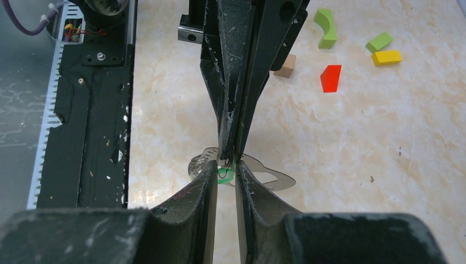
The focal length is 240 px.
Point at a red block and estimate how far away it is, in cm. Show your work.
Location: (331, 74)
Endpoints: (327, 92), (332, 65)
Size in the image = sqrt((332 - 327)**2 + (92 - 65)**2) = 27 px
Real size ~ 4.8 cm
Depth = focal length * real size / size in the image = 240 * 4.8 / 27 = 42.7 cm
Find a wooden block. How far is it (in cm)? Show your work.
Location: (384, 58)
Endpoints: (373, 59), (400, 56)
Size in the image = sqrt((400 - 373)**2 + (59 - 56)**2) = 27 px
Real size ~ 5.5 cm
Depth = focal length * real size / size in the image = 240 * 5.5 / 27 = 48.9 cm
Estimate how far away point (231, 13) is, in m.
0.113
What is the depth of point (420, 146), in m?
0.410
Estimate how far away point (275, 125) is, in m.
0.401
